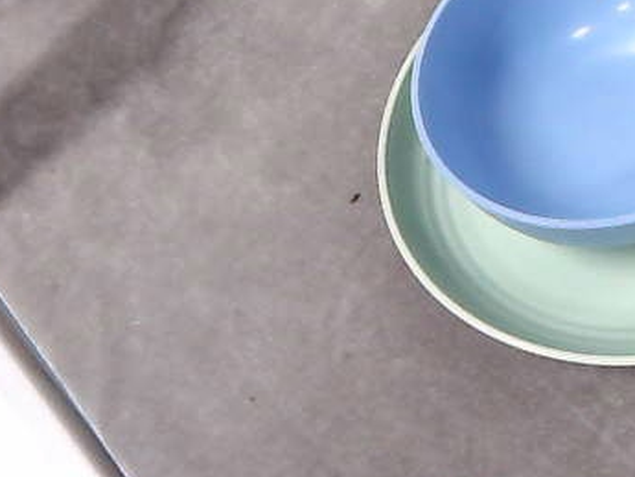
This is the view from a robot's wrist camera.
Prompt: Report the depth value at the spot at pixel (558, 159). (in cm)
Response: Roughly 32.9 cm.

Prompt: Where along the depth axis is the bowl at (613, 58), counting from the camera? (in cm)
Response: About 33.6 cm from the camera.

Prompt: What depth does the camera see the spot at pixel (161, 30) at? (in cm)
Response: Looks like 47.4 cm.

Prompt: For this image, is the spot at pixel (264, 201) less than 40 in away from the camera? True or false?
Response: True.

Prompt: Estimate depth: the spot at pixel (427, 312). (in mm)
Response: Roughly 334 mm.

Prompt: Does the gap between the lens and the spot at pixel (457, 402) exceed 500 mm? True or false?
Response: False.

